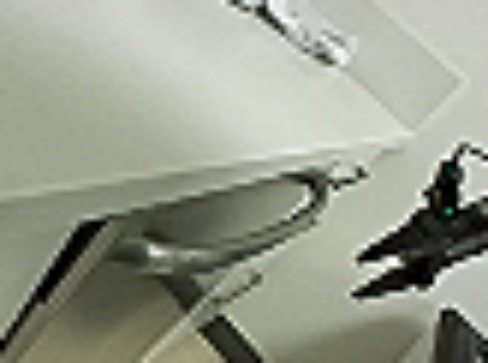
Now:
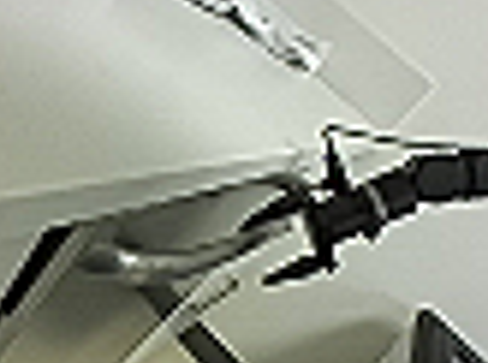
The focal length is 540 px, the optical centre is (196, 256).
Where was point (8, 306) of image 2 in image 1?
[43, 293]
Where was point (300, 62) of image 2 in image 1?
[326, 56]
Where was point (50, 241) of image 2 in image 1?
[83, 232]
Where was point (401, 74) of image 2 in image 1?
[431, 70]
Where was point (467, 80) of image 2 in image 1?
out of view
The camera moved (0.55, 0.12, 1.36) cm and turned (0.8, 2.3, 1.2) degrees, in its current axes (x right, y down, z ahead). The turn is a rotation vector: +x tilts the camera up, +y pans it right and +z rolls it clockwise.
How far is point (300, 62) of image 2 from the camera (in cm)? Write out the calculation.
Match in image 1: (326, 56)
Lens distortion: small
Without the rotation = (326, 56) rotated by (-0.8, -2.3, -1.2) degrees = (299, 64)
Parallax in y = 64 - 62 = 2 px, too small to triangulate
Depth by eye: about 126.8 cm
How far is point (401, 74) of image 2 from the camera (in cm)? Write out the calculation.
Match in image 1: (431, 70)
Lens distortion: small
Without the rotation = (431, 70) rotated by (-0.8, -2.3, -1.2) degrees = (401, 77)
Parallax in y = 77 - 74 = 3 px, too small to triangulate
Depth by eye: about 128.0 cm
